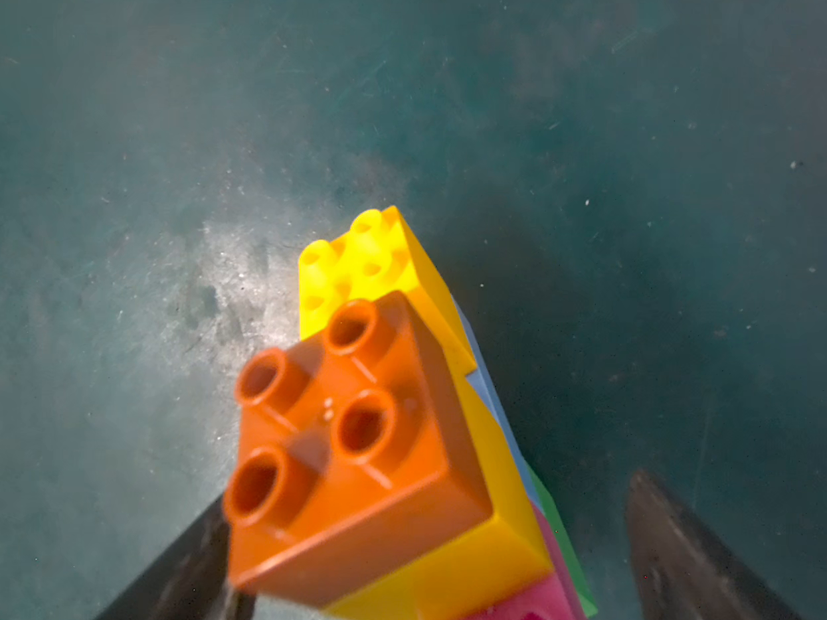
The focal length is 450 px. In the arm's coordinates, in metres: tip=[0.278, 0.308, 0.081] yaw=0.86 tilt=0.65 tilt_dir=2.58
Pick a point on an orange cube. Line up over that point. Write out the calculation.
Orange cube: at (329, 489)
Spot straight below the gripper: (455, 432)
Gap right in the image: about -0.010 m
Gap up in the image: about 0.014 m (measured in the arm's xy plane; from this camera angle, the point appears below the landing spot)
Image right, in the arm's axes = (cos(yaw), sin(yaw)) = (cos(0.86), sin(0.86)) = (0.652, 0.758)
Image up, in the arm's axes = (-sin(yaw), cos(yaw)) = (-0.758, 0.652)
Move = gap right * image right + gap up * image up = -0.010 * (0.652, 0.758) + 0.014 * (-0.758, 0.652) = (-0.017, 0.002) m
Target = tip + move = (0.278, 0.308) + (-0.017, 0.002) = (0.261, 0.310) m
Length of the move = sqrt((-0.017)^2 + 0.002^2) = 0.017 m
Lined up to begin with (within 0.02 m)? 0.017 < 0.02, so yes
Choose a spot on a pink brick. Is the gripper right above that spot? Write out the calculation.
Pink brick: at (537, 619)
Spot straight below the gripper: (455, 432)
Gap right in the image: about 0.019 m
Gap up in the image: about -0.016 m
Image right, in the arm's axes = (cos(yaw), sin(yaw)) = (cos(0.86), sin(0.86)) = (0.652, 0.758)
Image up, in the arm's axes = (-sin(yaw), cos(yaw)) = (-0.758, 0.652)
Move = gap right * image right + gap up * image up = 0.019 * (0.652, 0.758) + (-0.016) * (-0.758, 0.652) = (0.025, 0.004) m
Target = tip + move = (0.278, 0.308) + (0.025, 0.004) = (0.303, 0.312) m
Length of the move = sqrt(0.025^2 + 0.004^2) = 0.025 m
Lined up (within 0.02 m)? 0.025 >= 0.02, so no
